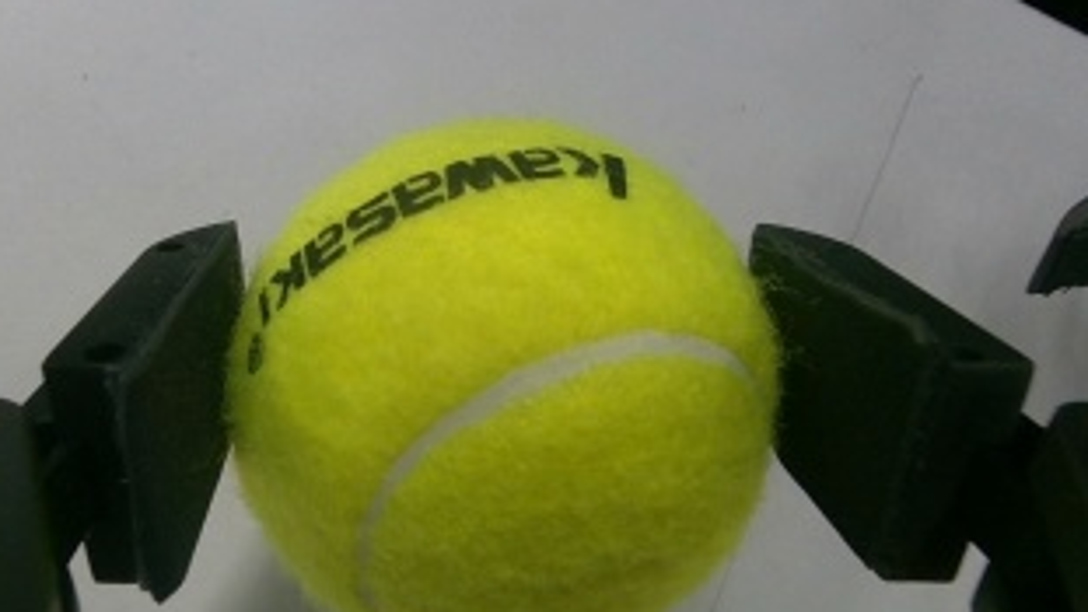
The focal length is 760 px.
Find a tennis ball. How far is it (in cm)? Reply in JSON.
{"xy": [502, 368], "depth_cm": 7.7}
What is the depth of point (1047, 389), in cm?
20.1
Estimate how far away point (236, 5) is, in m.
0.203
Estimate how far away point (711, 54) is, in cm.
23.0
